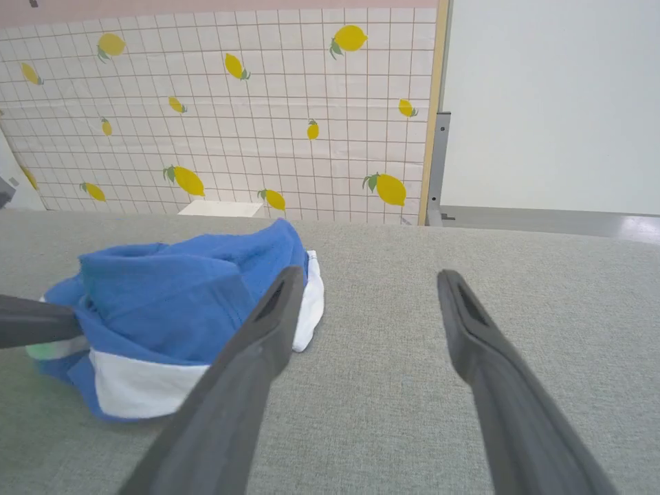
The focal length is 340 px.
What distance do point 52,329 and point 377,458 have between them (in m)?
0.205

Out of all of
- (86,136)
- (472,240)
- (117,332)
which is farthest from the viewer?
(86,136)

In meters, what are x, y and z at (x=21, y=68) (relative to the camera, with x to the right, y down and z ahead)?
(-0.839, -0.488, 0.947)

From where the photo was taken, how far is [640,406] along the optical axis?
204 millimetres

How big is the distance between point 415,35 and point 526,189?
58.6 cm

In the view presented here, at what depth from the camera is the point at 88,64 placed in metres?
0.907

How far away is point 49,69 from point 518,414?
1.279 metres

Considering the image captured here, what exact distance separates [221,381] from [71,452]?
218 mm

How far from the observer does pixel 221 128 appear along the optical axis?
931mm

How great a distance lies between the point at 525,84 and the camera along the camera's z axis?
859 millimetres

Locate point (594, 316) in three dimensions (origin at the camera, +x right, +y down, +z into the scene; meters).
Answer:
(0.229, 0.060, 0.273)

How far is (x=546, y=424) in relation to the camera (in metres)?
0.058

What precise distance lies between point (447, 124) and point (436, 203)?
24.2cm

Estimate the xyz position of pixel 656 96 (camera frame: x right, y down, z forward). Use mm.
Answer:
(863, -400, 800)

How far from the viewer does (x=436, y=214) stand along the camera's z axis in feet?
3.461

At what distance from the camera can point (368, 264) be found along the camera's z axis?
0.356 m

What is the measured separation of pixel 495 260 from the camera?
13.90 inches

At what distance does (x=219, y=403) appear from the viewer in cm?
6.8

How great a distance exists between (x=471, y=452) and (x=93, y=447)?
0.749 feet

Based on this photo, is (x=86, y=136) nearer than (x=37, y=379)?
No

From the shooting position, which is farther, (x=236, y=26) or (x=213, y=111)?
(x=213, y=111)

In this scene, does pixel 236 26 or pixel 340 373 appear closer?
pixel 340 373

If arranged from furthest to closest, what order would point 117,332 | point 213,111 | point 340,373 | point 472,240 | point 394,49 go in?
point 213,111, point 394,49, point 472,240, point 340,373, point 117,332
